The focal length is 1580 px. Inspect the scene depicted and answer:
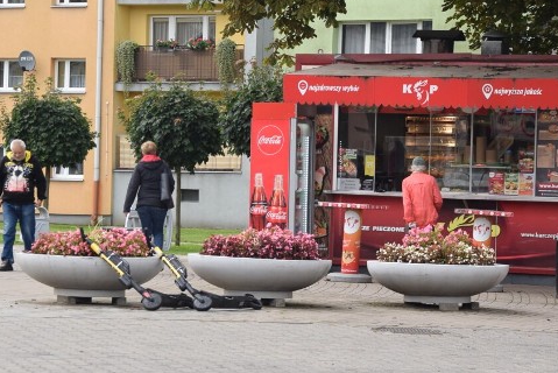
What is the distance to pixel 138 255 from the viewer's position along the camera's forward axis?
56.7 feet

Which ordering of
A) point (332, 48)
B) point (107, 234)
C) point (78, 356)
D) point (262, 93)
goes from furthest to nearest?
point (332, 48)
point (262, 93)
point (107, 234)
point (78, 356)

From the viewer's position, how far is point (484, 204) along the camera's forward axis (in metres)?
24.2

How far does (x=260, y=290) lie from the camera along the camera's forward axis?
707 inches

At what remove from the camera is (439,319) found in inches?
678

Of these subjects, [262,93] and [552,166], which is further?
[262,93]

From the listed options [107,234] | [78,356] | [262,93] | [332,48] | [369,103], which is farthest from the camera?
[332,48]

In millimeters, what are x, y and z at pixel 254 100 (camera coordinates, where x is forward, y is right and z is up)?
(38494, -597, 2090)

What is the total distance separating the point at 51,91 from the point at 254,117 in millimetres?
22008

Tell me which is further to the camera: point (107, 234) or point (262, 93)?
point (262, 93)

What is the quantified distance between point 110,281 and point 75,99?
29.8 metres

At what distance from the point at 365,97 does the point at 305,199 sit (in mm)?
2238

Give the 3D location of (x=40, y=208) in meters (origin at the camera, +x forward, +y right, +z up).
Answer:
(25.57, -3.88, -0.35)

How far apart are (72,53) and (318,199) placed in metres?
29.3

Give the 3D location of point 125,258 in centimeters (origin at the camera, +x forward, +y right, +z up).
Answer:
(1714, -167, -78)

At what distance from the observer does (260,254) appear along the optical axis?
17.8m

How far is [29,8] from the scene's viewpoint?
53053 mm

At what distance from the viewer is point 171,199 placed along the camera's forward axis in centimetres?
2584

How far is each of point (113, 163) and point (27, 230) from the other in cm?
2946

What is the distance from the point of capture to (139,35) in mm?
53298

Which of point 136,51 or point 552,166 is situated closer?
point 552,166

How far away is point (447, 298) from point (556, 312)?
1.43 m

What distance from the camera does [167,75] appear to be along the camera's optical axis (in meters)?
51.8
